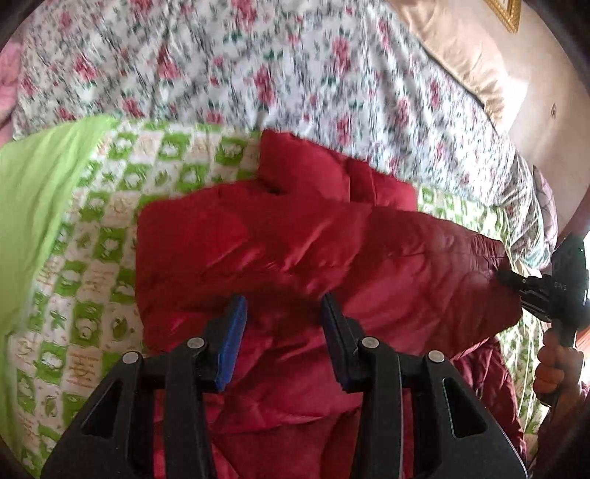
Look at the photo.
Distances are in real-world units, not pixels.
### What's the distance between point <270, 124> and point <345, 97>? Reply in plain English.
About 121mm, straight-line.

### For this image, determine the depth of point <398, 72>. Reply in plain English.
The camera is 237mm from point <398, 72>.

### Which of point <124, 225> and point <335, 81> is at the greater distance from the camera? Reply in plain English.
Looks like point <335, 81>.

